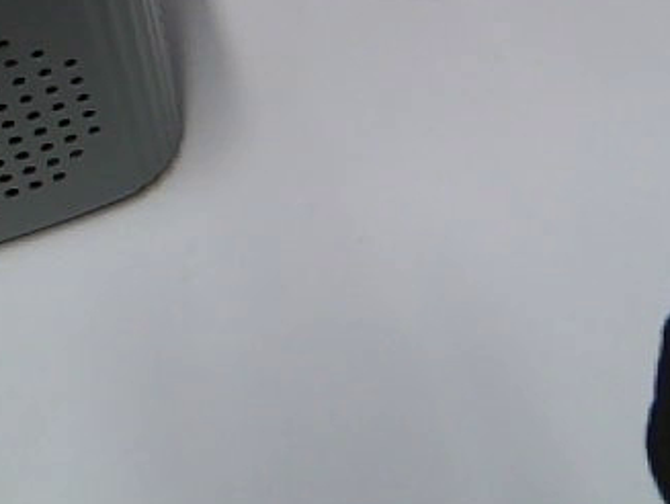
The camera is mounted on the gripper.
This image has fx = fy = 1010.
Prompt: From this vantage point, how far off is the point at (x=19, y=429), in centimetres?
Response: 38.6 cm

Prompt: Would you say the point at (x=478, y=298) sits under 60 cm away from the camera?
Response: yes

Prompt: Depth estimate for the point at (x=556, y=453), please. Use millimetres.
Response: 371 mm

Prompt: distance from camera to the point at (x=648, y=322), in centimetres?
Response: 39.5 cm

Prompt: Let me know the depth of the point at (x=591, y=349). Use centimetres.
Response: 39.2 cm

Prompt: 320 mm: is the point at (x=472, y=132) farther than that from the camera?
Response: yes

